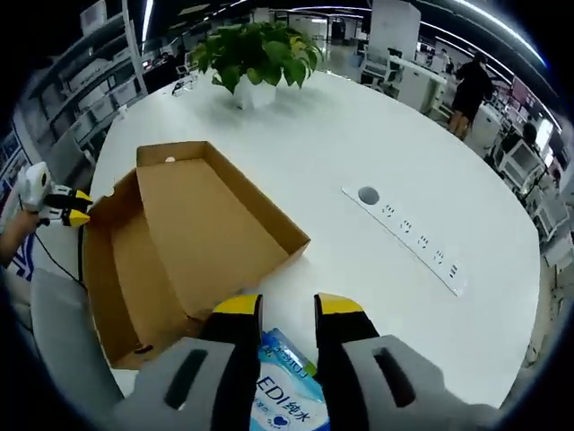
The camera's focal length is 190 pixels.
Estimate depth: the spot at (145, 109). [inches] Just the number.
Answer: 28.8
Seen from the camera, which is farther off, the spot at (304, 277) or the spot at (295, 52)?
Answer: spot at (295, 52)
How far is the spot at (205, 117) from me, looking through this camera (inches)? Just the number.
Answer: 20.7
